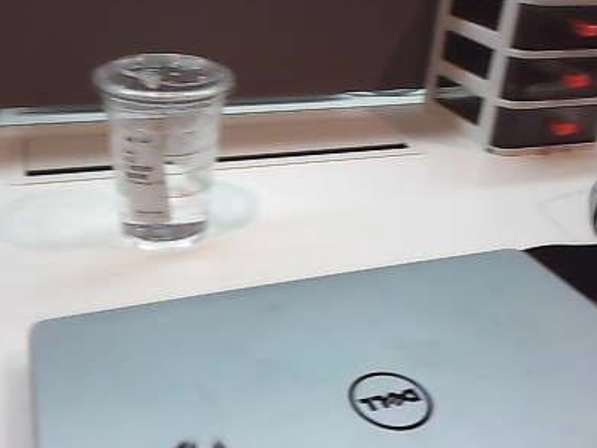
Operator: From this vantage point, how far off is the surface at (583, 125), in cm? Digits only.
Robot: 71.8
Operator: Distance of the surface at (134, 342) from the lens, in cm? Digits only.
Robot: 36.1
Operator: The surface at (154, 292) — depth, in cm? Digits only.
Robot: 44.4
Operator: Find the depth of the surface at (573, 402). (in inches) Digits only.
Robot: 13.8
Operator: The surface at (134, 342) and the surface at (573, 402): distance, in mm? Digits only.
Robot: 220
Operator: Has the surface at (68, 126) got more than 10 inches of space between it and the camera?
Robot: Yep
